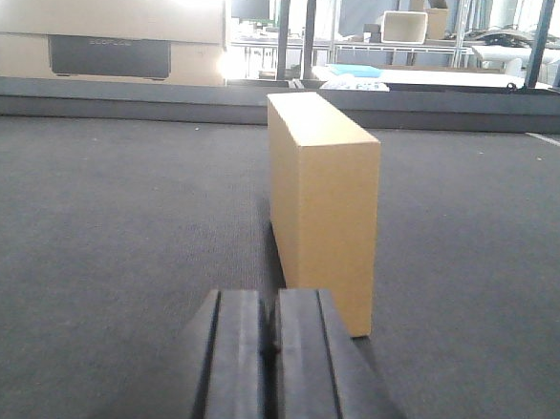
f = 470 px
(1) Report the depth value at the dark panel at column 109, row 58.
a. 93.1 cm
b. 51.3 cm
Solution: a
(2) Report the depth value at the surface at column 7, row 369.
a. 30.7 cm
b. 16.8 cm
Solution: a
(3) Report the depth value at the surface at column 339, row 366.
a. 4.4 cm
b. 8.6 cm
c. 2.2 cm
d. 1.1 cm
Solution: b
(4) Report the depth value at the surface at column 316, row 385.
a. 8.1 cm
b. 22.1 cm
c. 13.4 cm
d. 4.9 cm
Solution: a
(5) Report the depth value at the surface at column 110, row 365.
a. 31.6 cm
b. 51.2 cm
Solution: a
(6) Report the depth value at the surface at column 39, row 98.
a. 52.0 cm
b. 16.5 cm
c. 29.3 cm
d. 92.5 cm
Solution: d
(7) Which is nearer to the camera, would you say: the surface at column 329, row 331 or the surface at column 99, row 262?
a. the surface at column 99, row 262
b. the surface at column 329, row 331
Solution: b
